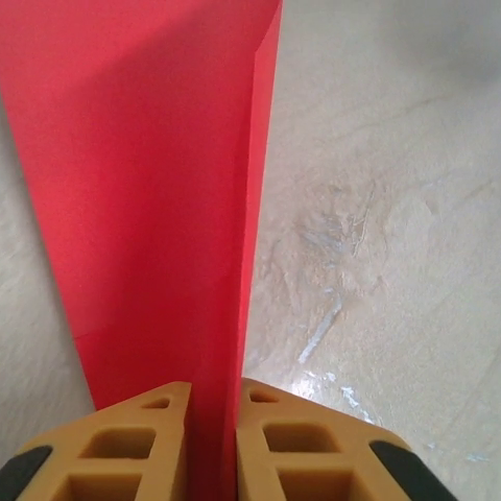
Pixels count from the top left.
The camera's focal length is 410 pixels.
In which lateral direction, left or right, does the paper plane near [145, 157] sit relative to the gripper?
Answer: left
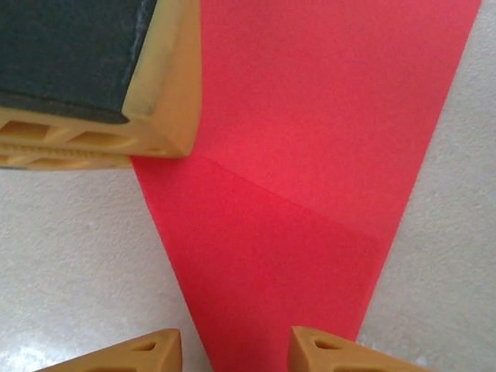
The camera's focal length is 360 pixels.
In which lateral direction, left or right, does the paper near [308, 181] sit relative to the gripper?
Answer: right
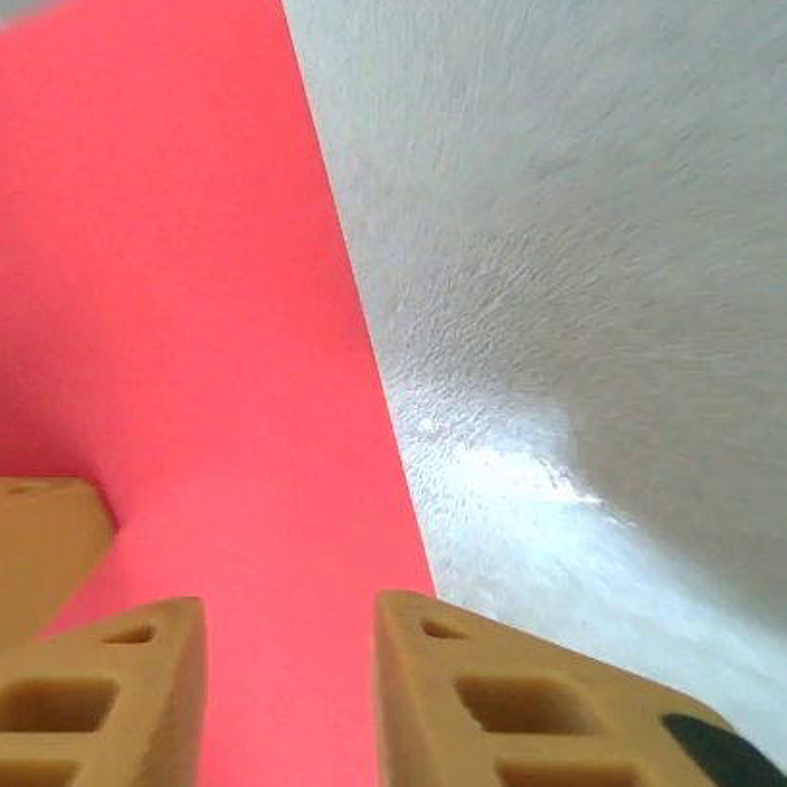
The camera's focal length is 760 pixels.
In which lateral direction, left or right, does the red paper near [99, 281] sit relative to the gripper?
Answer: left
